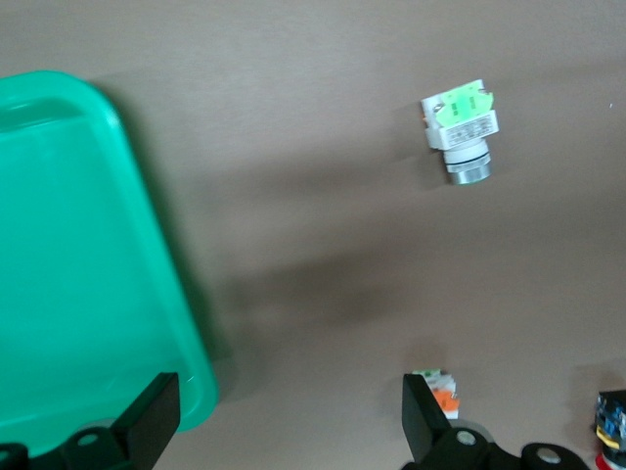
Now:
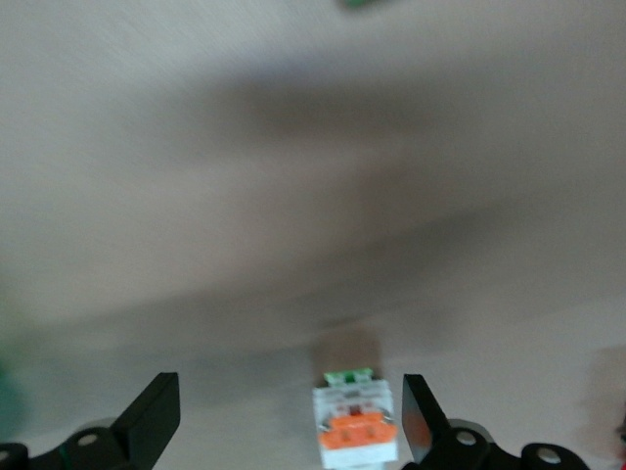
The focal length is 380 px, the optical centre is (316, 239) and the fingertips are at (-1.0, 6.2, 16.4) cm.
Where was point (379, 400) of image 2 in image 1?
[448, 385]
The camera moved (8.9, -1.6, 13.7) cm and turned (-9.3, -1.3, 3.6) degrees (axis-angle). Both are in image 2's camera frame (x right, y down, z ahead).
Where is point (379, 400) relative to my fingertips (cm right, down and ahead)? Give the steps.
Same point in image 1: (448, 385)
Lens distortion: small
Without the rotation = (448, 385) rotated by (9.3, 1.3, -3.6) degrees = (458, 310)
Disparity in y = 310 - 400 = -90 px
Pixels from centre = 310 - 239 = 71 px
Depth = (focal length * move down - pixels from centre * move ahead) / disparity = (380 * (-1.6) - 71 * 13.7) / (-90) = (-608 - 972.7) / (-90) = -1580.7 / (-90) = 17.6 cm
Right of the camera = (x - centre x) * depth / focal length = (379 - 316) * 17.6 / 380 = 2.9 cm
Down from the camera = (y - centre y) * depth / focal length = (400 - 239) * 17.6 / 380 = 7.5 cm
From the fingertips = (right, down, depth) - fingertips = (2.9, 7.5, 17.6) - (-1.0, 6.2, 16.4) = (3.9, 1.3, 1.2) cm
Is that point where the fingertips would close? maybe
